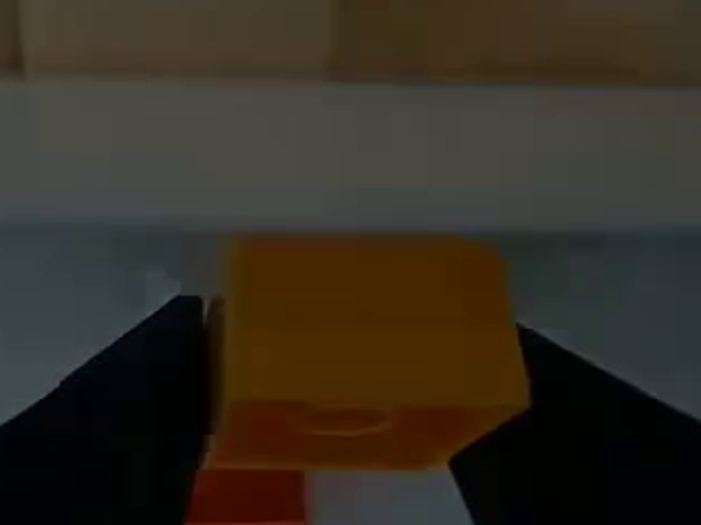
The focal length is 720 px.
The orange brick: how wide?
3.1 cm

